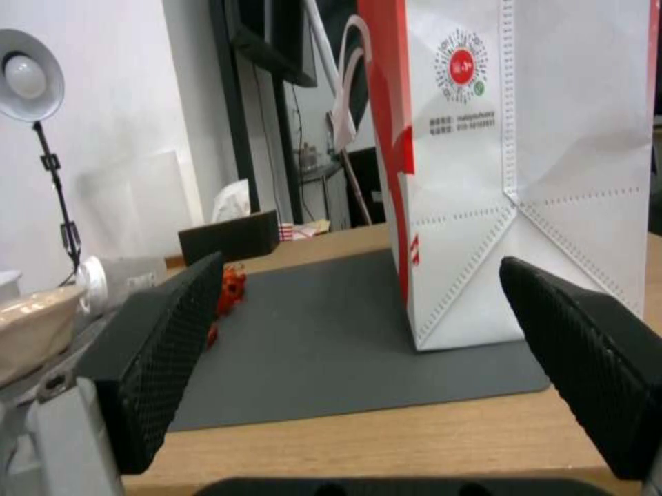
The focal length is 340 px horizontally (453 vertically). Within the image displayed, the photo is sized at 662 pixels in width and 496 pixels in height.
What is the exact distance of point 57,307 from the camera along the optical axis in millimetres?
484

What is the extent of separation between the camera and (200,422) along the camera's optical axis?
0.301 meters

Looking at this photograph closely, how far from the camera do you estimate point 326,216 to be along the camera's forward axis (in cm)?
210.3

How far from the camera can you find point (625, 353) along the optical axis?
2.83 inches

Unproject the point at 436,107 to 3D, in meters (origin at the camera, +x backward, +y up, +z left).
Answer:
(-0.278, 0.087, -0.087)

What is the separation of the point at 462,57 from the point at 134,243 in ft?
3.307

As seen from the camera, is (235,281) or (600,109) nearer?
(600,109)

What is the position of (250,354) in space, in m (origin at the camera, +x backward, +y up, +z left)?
(-0.395, -0.096, 0.095)

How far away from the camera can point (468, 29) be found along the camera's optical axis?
0.267m

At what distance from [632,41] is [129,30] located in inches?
40.22

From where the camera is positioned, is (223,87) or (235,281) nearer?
(235,281)

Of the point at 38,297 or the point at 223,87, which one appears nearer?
the point at 38,297

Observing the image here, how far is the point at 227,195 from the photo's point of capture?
86.5 centimetres

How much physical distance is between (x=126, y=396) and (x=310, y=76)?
1.629m

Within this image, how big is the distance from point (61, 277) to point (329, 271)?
967 millimetres

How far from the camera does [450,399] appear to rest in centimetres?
25.6

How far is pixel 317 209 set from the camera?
2.040m

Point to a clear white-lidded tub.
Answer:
[118, 279]
